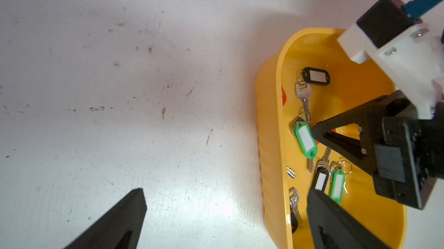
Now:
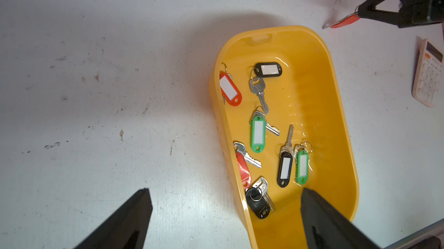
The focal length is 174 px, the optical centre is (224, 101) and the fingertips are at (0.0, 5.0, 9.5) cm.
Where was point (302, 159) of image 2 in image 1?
[338, 179]
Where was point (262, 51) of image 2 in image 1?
[313, 56]
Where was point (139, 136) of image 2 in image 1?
[180, 118]
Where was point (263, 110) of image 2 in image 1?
[306, 117]
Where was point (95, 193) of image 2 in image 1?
[128, 167]
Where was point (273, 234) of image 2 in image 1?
out of view
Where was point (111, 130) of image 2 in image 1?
[154, 106]
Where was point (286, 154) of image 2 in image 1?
[323, 169]
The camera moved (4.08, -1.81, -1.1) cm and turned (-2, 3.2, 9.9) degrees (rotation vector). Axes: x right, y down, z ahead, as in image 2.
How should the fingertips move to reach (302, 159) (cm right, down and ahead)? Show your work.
Match in image 1: (338, 179)
Lens distortion: small
Corrected for the turn = (338, 179) rotated by (2, -3.2, -9.9) degrees = (334, 150)
Parallax in x = 334 − 302 = 32 px
Pixels from centre = 334 − 224 = 110 px
Depth = (focal length × move right − pixels from centre × move ahead) / parallax = (174 × 4.08 − 110 × (-1.1)) / 32 = (709.92 − (-121)) / 32 = 830.92 / 32 = 26.0 cm
Right of the camera ≈ 11.8 cm
Down from the camera ≈ 8.1 cm
Offset = (right, down, depth) − fingertips = (11.8, 8.1, 26.0) − (0.0, 5.0, 9.5) = (11.8, 3.1, 16.5) cm
Between the fingers? no
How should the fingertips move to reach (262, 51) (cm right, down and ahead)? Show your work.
Match in image 1: (313, 56)
Lens distortion: small
Corrected for the turn = (313, 56) rotated by (2, -3.2, -9.9) degrees = (293, 37)
Parallax in x = 293 − 262 = 31 px
Pixels from centre = 293 − 224 = 69 px
Depth = (focal length × move right − pixels from centre × move ahead) / parallax = (174 × 4.08 − 69 × (-1.1)) / 31 = (709.92 − (-75.9)) / 31 = 785.82 / 31 = 25.3 cm
Right of the camera ≈ 5.5 cm
Down from the camera ≈ -6.9 cm
Offset = (right, down, depth) − fingertips = (5.5, -6.9, 25.3) − (0.0, 5.0, 9.5) = (5.5, -11.9, 15.8) cm
Between the fingers? no
